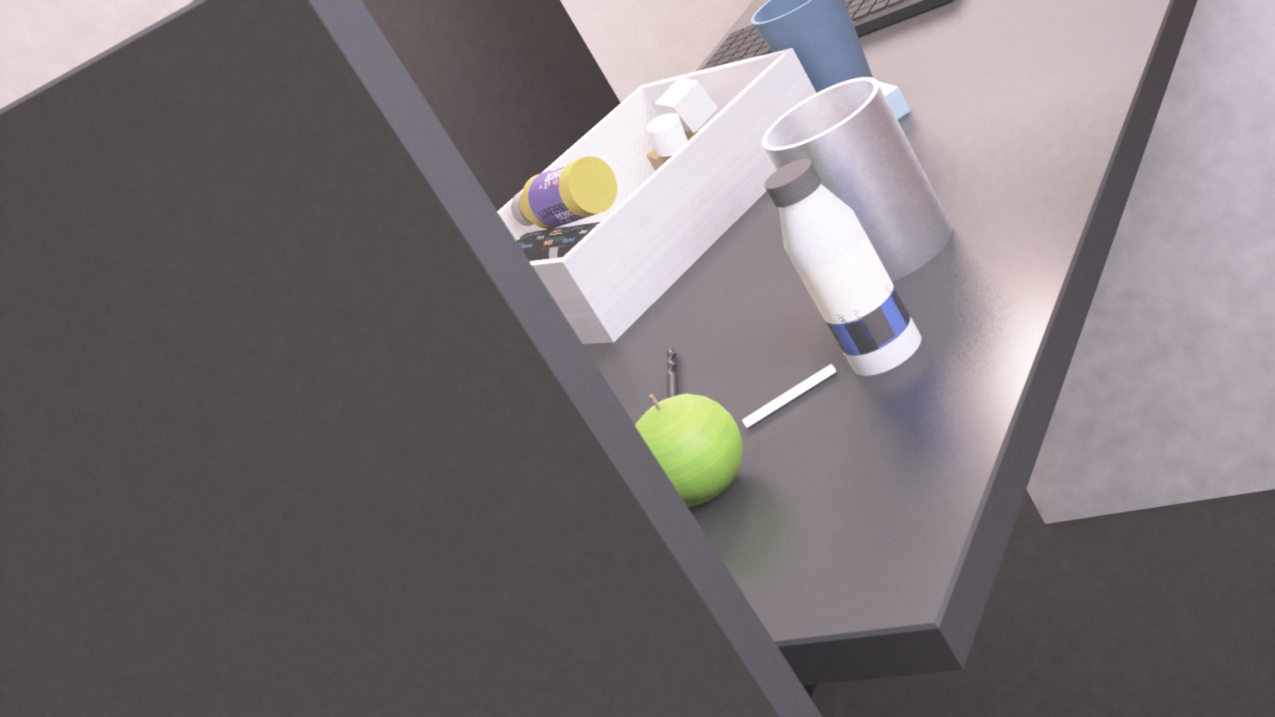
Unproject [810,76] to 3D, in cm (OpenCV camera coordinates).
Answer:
(14.5, -23.6, 134.0)

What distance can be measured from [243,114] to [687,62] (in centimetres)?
260.7

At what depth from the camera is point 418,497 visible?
23.57 inches

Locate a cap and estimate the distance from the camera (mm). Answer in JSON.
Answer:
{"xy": [667, 135], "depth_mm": 1333}

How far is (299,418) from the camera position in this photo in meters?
0.599

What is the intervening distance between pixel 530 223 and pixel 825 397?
470 mm

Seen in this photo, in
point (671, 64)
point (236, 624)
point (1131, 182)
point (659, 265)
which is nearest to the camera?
point (236, 624)

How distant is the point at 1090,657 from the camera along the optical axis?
193.6 cm

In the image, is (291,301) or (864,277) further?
(864,277)

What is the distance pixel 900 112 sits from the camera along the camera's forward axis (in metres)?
1.275

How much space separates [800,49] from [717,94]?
0.354ft

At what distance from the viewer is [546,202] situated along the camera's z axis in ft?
4.245

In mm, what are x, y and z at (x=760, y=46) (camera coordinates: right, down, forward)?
(124, -313, 1603)

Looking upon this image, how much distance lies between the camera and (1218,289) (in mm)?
1880

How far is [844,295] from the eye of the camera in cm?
91.7

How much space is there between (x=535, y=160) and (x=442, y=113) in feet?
0.514

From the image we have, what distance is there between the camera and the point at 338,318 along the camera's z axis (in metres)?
0.557

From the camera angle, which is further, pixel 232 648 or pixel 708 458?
pixel 708 458
